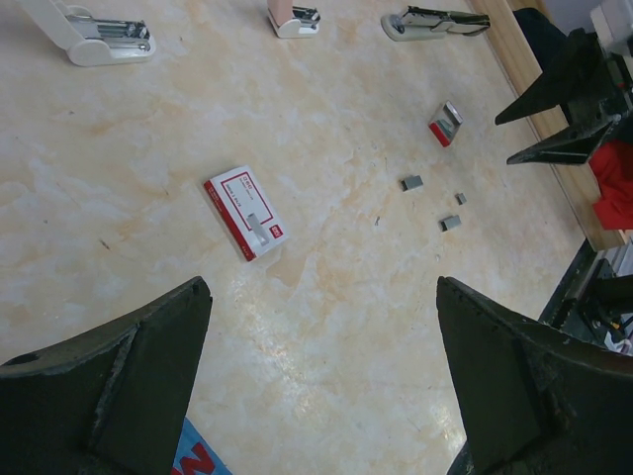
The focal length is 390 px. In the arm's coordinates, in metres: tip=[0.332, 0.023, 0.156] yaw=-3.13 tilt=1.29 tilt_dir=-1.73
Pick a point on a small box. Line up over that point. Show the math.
Small box: pixel (258, 230)
Where the gripper would land: (213, 332)
Gap right in the picture ≈ 0.024 m
Gap up in the picture ≈ 0.078 m
Picture right, in the arm's axes = (cos(yaw), sin(yaw)) = (cos(-3.13), sin(-3.13)) = (-1.000, -0.012)
Picture up, in the arm's axes = (-sin(yaw), cos(yaw)) = (0.012, -1.000)
Move = gap right × picture right + gap up × picture up = 0.024 × (-1.000, -0.012) + 0.078 × (0.012, -1.000) = (-0.023, -0.078) m
Goal = tip + move = (0.332, 0.023) + (-0.023, -0.078) = (0.309, -0.055) m
Distance to move = √((-0.023)² + (-0.078)²) = 0.081 m
Lined up before moving (within 0.02 m)? 0.081 ≥ 0.02, so no
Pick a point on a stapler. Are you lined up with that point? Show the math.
Stapler: pixel (93, 42)
Where the gripper would land: (213, 332)
Gap right in the picture ≈ -0.110 m
Gap up in the picture ≈ 0.175 m
Picture right, in the arm's axes = (cos(yaw), sin(yaw)) = (cos(-3.13), sin(-3.13)) = (-1.000, -0.012)
Picture up, in the arm's axes = (-sin(yaw), cos(yaw)) = (0.012, -1.000)
Move = gap right × picture right + gap up × picture up = -0.110 × (-1.000, -0.012) + 0.175 × (0.012, -1.000) = (0.112, -0.174) m
Goal = tip + move = (0.332, 0.023) + (0.112, -0.174) = (0.444, -0.151) m
Distance to move = √(0.112² + (-0.174)²) = 0.207 m
Lined up (within 0.02 m)? 0.207 ≥ 0.02, so no
